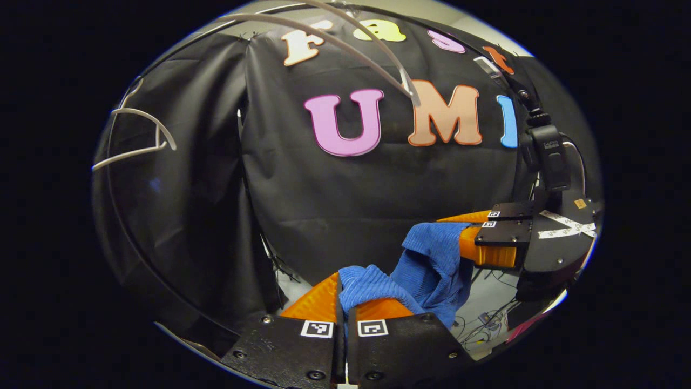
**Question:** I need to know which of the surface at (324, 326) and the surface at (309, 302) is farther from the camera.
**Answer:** the surface at (309, 302)

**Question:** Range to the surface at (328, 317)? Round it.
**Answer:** 3in

